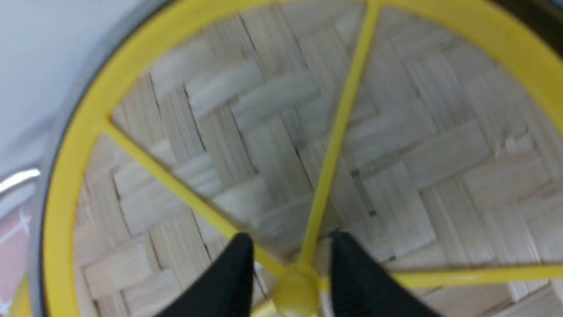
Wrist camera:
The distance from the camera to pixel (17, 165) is 19.5 cm.
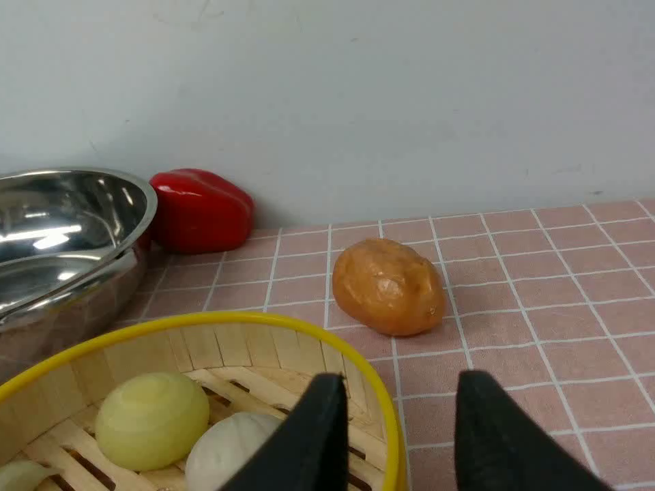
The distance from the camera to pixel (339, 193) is 60.0 cm.
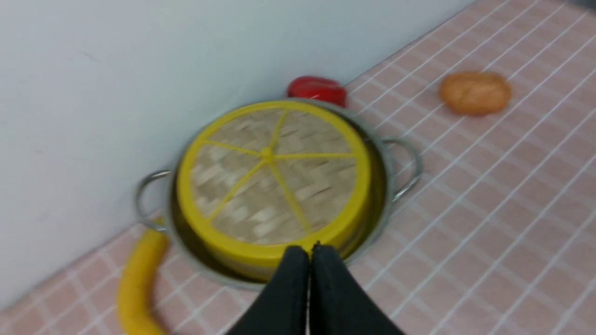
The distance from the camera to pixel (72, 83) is 39.8 cm.
